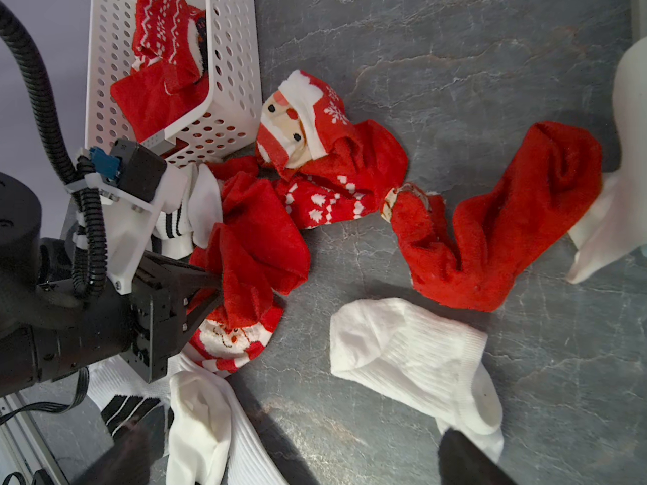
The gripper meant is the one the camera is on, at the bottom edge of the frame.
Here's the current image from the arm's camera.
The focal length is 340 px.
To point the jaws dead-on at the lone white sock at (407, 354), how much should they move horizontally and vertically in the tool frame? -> right by 7.8 centimetres, down by 6.7 centimetres
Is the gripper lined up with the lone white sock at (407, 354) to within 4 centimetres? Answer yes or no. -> no
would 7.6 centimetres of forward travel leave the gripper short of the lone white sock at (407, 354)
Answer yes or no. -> yes
